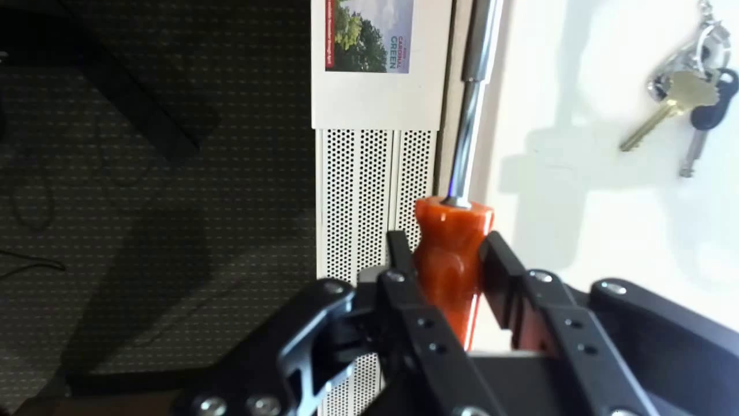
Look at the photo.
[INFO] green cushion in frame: No
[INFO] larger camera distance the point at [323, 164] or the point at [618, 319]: point at [323, 164]
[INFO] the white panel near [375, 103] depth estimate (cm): 39.5
